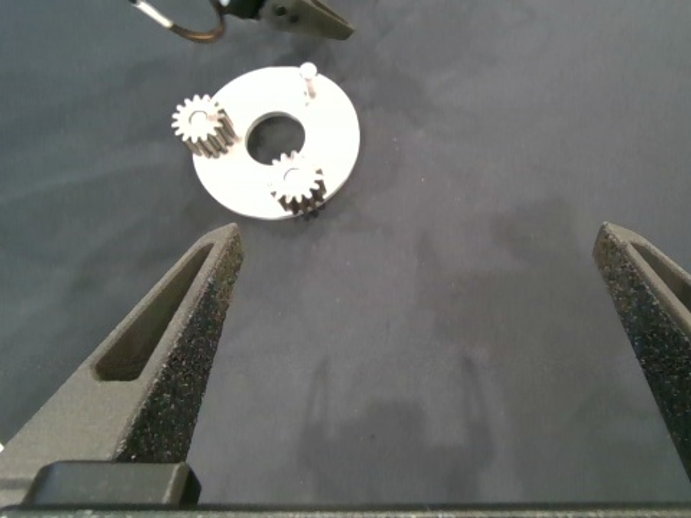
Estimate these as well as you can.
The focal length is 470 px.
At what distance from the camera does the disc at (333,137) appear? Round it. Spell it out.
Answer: Thirty-nine centimetres.
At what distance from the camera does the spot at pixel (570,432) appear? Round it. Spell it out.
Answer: Thirty-one centimetres.
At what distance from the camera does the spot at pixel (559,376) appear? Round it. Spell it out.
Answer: Thirty-two centimetres.
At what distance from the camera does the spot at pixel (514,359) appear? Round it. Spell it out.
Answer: Thirty-three centimetres.
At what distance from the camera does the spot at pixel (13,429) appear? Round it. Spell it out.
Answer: Thirty-five centimetres.
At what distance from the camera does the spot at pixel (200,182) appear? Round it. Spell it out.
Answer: Forty centimetres.
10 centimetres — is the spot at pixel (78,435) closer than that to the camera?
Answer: Yes.
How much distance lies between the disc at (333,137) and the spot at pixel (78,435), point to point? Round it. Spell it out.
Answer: Thirty-four centimetres.
